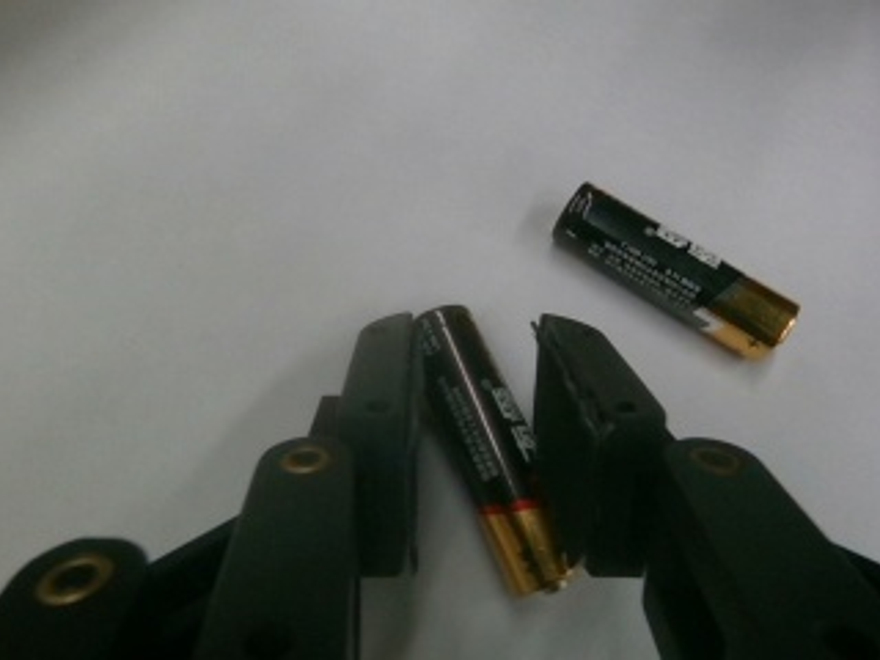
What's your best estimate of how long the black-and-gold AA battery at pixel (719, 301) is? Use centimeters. 4.9 cm
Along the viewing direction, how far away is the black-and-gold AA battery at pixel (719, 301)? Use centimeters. 11.7 cm
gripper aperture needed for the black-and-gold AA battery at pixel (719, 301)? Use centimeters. 1.4 cm
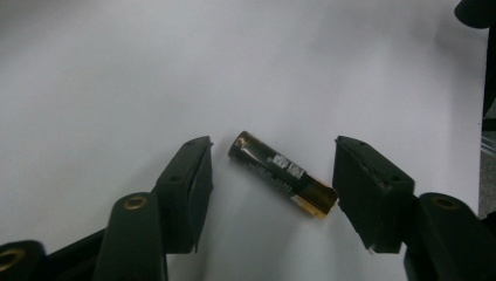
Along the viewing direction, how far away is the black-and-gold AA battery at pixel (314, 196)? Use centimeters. 10.5 cm
